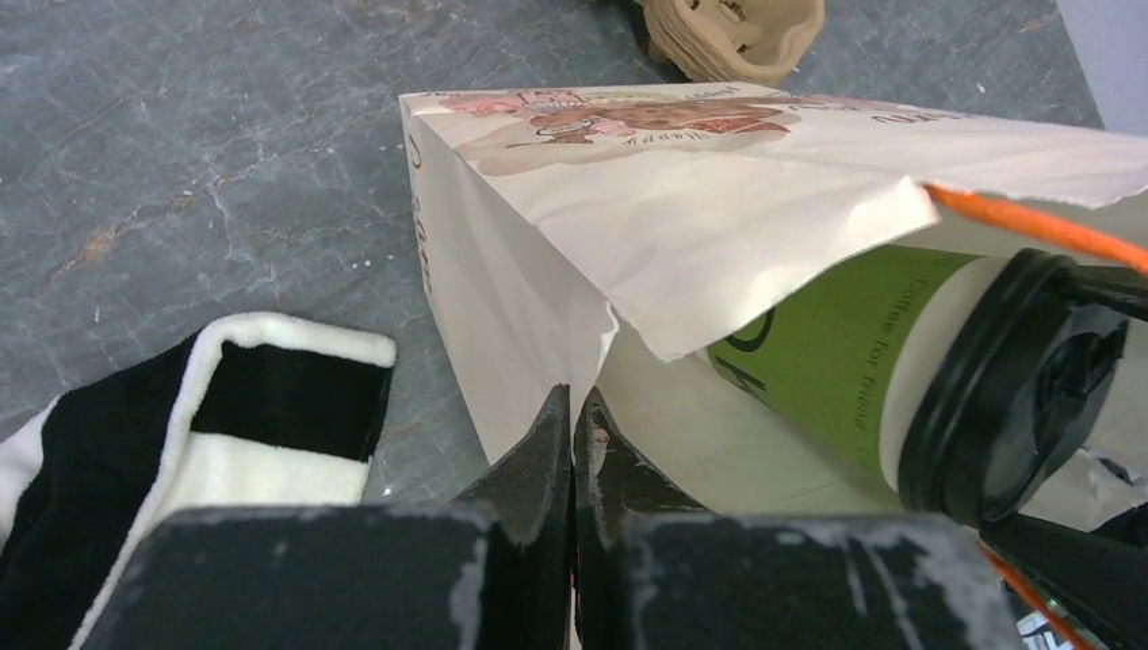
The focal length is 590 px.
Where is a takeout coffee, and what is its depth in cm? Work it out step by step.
Location: (934, 358)
Edges: (851, 457), (993, 257)
Size in the image = sqrt((993 - 851)**2 + (457 - 257)**2) = 245 px
Physical size ~ 6.7 cm
Depth = focal length * physical size / size in the image = 590 * 6.7 / 245 = 16.1 cm
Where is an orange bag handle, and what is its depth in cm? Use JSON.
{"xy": [998, 213], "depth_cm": 10.3}
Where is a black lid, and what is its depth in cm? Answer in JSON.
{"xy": [1018, 389], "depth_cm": 13.8}
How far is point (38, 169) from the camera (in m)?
0.303
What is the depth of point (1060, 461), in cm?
17.7
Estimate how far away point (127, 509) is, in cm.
27.0
